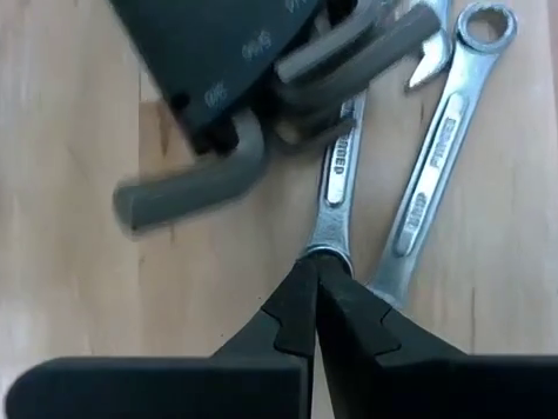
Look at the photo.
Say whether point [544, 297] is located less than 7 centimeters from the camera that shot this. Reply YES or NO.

NO

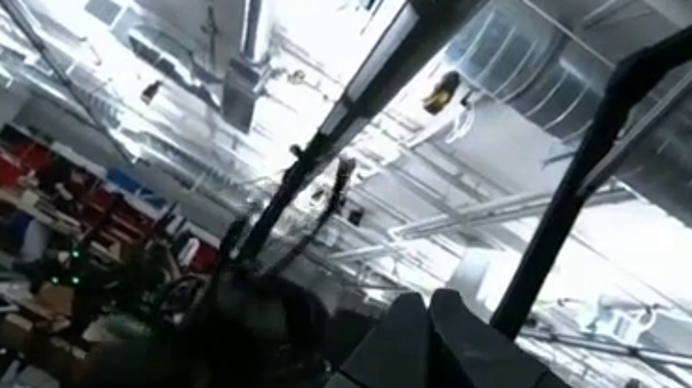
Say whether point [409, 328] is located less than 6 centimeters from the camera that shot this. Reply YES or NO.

NO

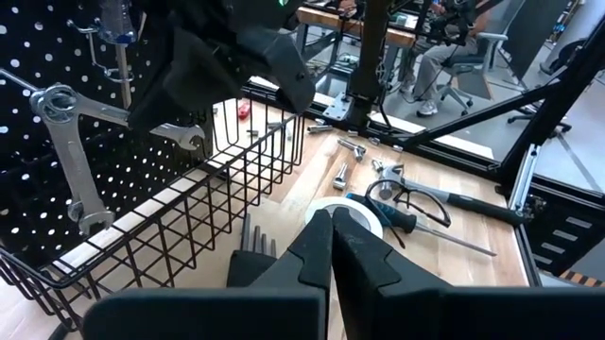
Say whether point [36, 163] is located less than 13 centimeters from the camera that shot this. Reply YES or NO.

NO

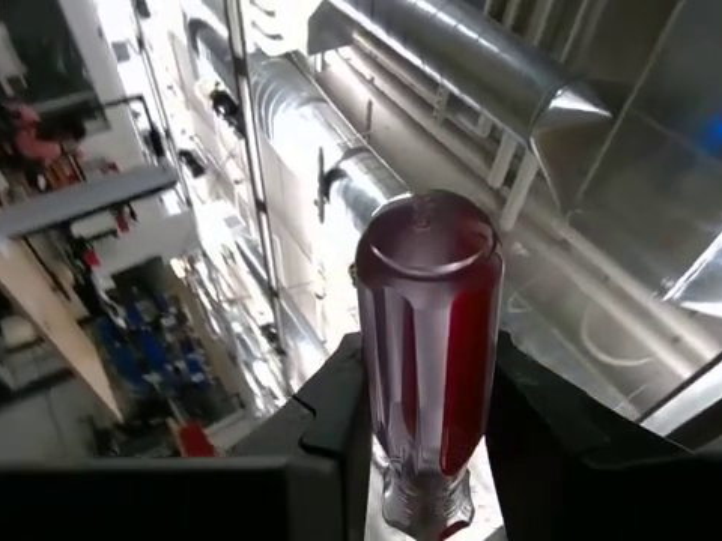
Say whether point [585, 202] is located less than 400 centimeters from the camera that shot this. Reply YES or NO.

YES

